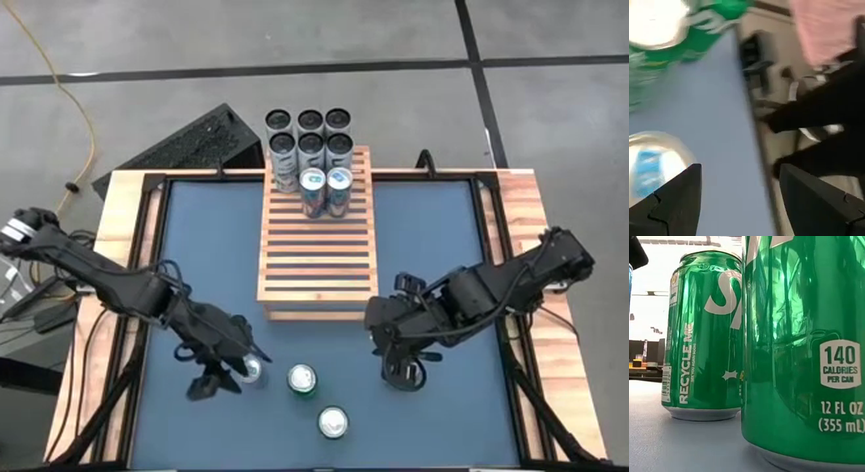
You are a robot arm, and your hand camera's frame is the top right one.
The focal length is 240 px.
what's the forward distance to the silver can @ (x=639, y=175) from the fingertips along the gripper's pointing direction 0.6 in.
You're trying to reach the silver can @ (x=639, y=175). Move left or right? Left.
